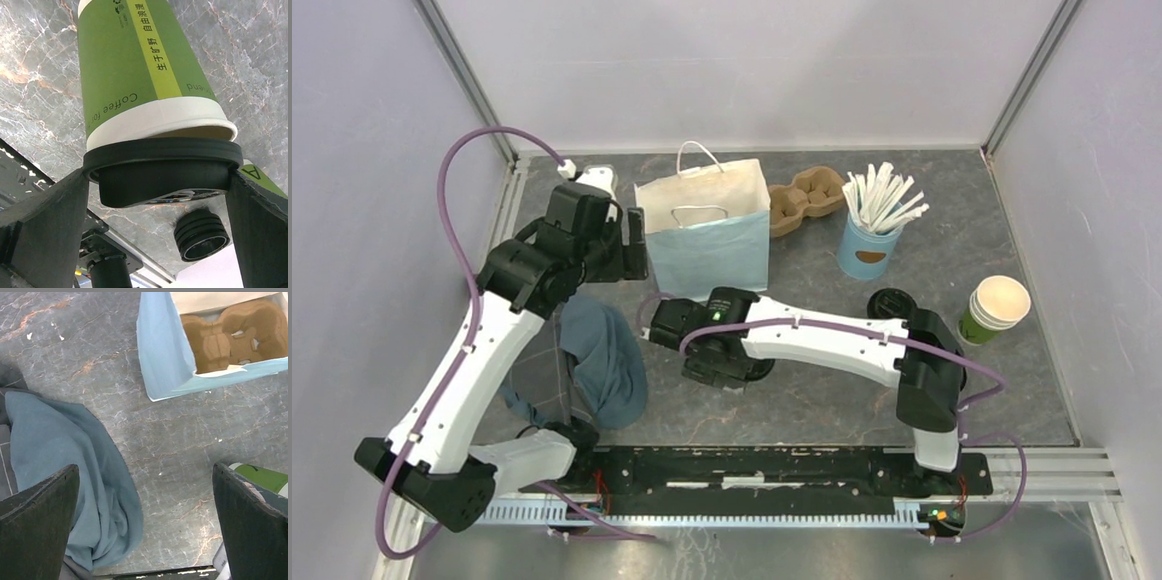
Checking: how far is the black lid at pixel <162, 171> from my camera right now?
Roughly 0.108 m
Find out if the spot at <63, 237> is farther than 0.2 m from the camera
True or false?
False
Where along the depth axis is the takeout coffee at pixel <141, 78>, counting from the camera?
Roughly 0.117 m
